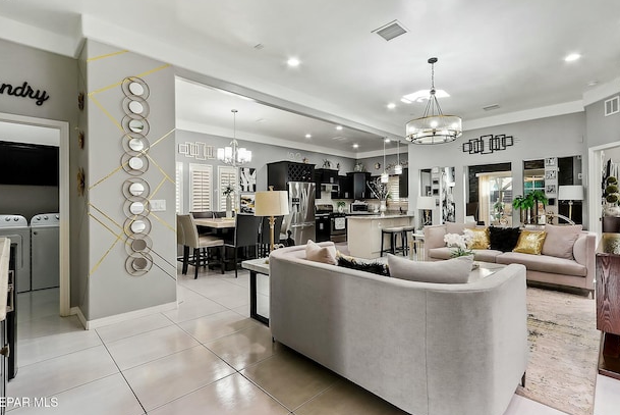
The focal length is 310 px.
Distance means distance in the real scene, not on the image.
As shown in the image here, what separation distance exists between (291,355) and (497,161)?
20.8ft

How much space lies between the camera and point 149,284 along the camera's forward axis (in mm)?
3520

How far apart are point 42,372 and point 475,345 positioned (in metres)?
2.93

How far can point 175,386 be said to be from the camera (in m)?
2.12

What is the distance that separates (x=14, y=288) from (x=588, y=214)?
779cm

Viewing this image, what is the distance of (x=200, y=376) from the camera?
223cm

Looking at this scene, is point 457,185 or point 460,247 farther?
point 457,185

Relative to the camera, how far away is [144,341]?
2841mm

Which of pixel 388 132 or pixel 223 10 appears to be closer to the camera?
pixel 223 10

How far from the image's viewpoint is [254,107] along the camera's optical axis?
5.81 meters

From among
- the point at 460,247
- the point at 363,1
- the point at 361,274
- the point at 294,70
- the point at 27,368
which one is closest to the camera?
the point at 361,274

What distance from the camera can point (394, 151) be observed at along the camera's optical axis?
999 centimetres

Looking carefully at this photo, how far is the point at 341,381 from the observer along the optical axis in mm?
2129

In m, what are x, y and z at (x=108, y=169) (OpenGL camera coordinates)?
(-2.09, 0.39, -3.26)

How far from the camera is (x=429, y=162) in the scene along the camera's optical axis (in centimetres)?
778

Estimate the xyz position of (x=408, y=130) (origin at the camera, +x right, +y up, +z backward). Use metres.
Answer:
(1.39, 1.09, -4.37)

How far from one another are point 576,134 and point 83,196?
7.82m

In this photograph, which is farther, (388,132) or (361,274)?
(388,132)

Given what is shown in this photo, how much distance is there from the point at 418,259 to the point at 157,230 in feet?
15.4

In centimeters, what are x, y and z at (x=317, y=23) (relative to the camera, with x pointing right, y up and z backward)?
(7, 188, -319)

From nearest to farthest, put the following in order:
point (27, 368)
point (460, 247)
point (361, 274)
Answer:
1. point (361, 274)
2. point (27, 368)
3. point (460, 247)

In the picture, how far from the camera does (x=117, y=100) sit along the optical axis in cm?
331

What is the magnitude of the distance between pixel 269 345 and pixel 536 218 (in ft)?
21.7
